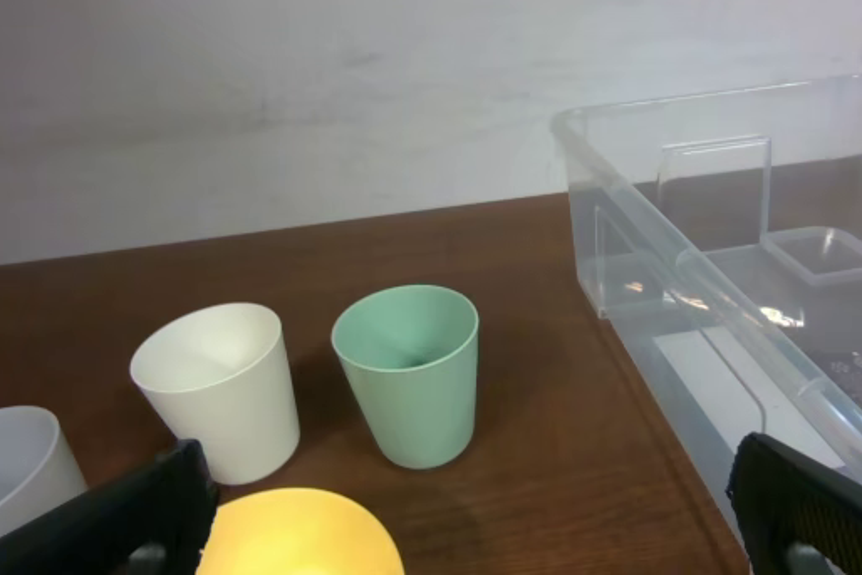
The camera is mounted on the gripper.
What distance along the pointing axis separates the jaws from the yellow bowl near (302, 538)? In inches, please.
Roughly 4.0 in.
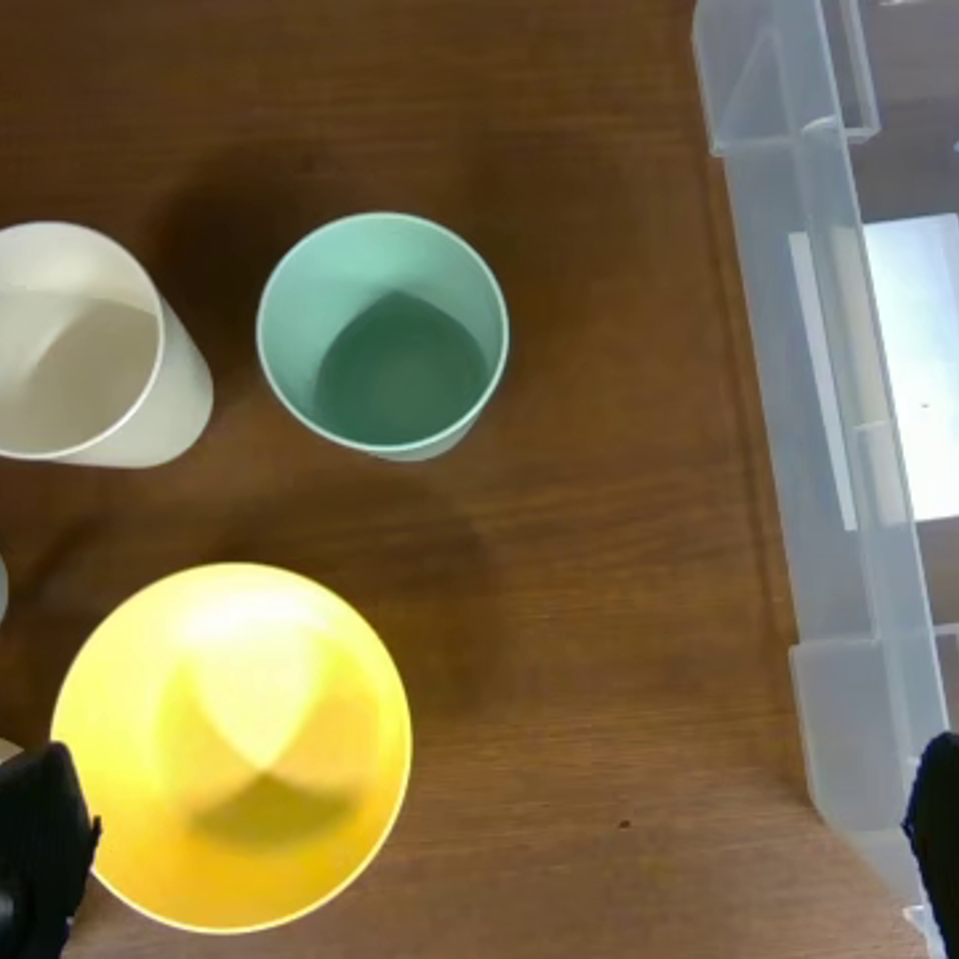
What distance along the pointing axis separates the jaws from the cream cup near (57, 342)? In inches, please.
Roughly 9.6 in.
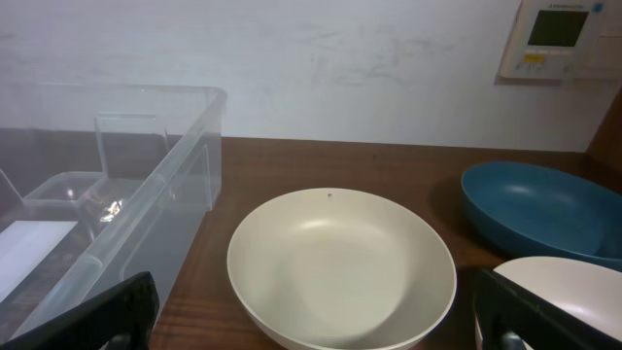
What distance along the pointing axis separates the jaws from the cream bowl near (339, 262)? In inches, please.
Roughly 7.8 in.
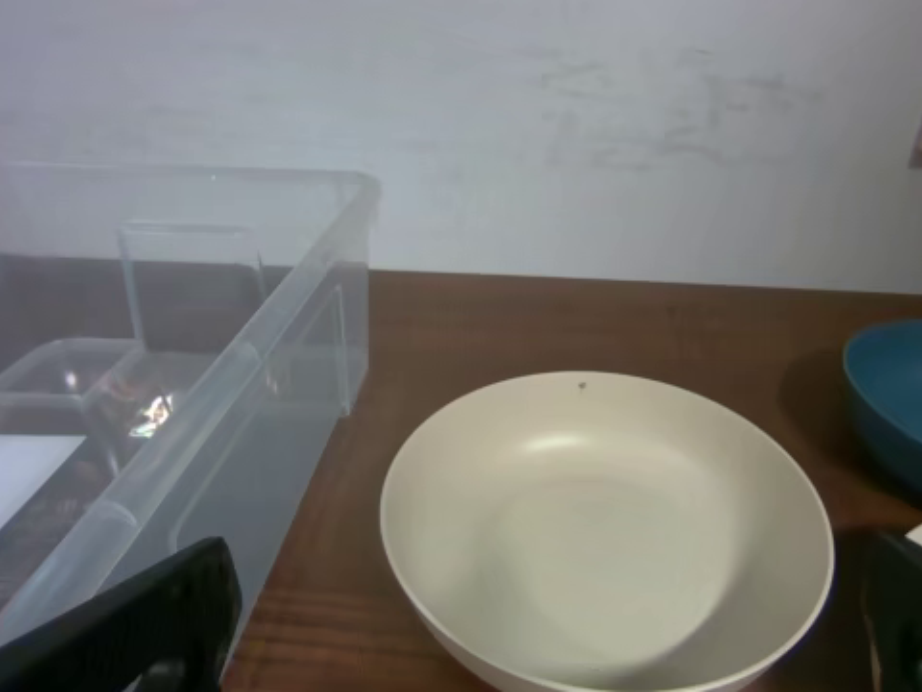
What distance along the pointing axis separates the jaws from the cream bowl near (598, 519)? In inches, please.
Roughly 7.8 in.
